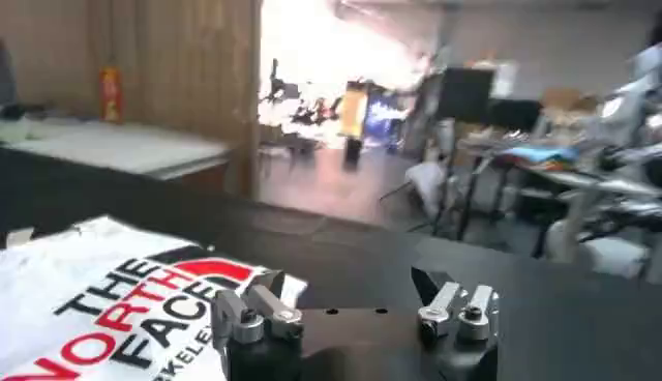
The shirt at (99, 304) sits 29.9 cm from the camera.
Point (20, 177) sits 60.4 cm from the camera.
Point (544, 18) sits 584.3 cm from the camera.
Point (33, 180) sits 60.0 cm from the camera.
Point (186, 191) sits 64.9 cm from the camera.
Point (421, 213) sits 336.4 cm from the camera.
